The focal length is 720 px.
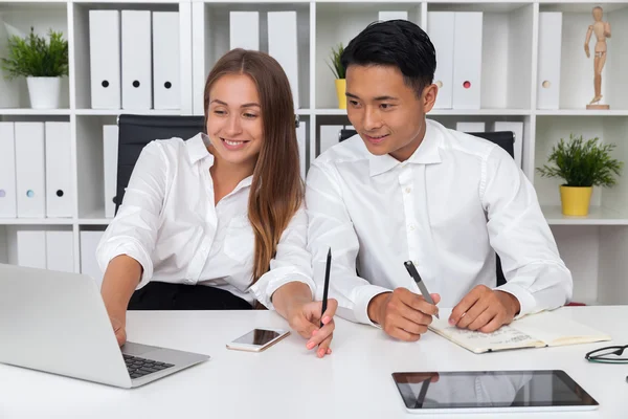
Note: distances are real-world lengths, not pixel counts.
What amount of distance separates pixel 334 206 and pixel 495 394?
0.82 m

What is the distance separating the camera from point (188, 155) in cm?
178

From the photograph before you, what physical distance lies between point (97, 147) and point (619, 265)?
6.88 feet

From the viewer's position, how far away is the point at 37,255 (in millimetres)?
2625

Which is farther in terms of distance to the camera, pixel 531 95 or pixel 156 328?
pixel 531 95

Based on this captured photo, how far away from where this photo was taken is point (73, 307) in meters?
0.92

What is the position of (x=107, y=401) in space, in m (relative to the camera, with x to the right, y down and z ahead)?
(-0.26, 0.24, 0.91)

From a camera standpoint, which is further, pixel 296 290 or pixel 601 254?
pixel 601 254

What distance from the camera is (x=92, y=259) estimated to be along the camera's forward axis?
8.55 feet

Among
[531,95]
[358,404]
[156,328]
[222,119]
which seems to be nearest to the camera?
[358,404]

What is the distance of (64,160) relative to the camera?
2.61 m

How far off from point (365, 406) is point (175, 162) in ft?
3.31

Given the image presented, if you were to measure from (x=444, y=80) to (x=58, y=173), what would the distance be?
4.75 feet

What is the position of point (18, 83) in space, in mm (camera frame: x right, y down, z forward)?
(-1173, -500, 2838)

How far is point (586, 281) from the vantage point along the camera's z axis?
3.01 meters

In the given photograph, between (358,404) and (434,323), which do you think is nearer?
(358,404)

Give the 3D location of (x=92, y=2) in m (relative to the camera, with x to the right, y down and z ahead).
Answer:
(-0.79, -0.74, 2.56)

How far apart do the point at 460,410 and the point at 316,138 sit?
1.98 m

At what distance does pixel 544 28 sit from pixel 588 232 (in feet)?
2.97

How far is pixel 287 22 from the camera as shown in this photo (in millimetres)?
2539

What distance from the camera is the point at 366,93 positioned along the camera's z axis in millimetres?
1566

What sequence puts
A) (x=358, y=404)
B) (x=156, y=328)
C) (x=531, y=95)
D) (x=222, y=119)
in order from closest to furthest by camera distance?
(x=358, y=404)
(x=156, y=328)
(x=222, y=119)
(x=531, y=95)

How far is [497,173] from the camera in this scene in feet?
5.54
